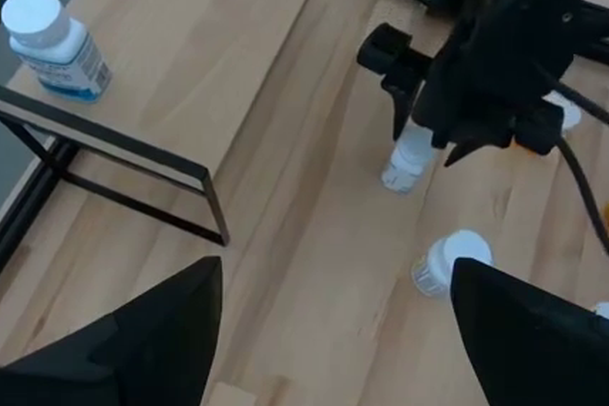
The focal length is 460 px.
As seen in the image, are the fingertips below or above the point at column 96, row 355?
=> The fingertips appear above the point at column 96, row 355 in the image.
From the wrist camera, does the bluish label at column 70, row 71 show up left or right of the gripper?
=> Hmm, left.
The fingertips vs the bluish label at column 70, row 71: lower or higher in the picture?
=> In the picture, the fingertips appear lower than the bluish label at column 70, row 71.
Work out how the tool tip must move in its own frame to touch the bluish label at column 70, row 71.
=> It's 18.5 centimetres to the left, 3.0 centimetres up and 25.7 centimetres forward.
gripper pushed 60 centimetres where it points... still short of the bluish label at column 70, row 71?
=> No
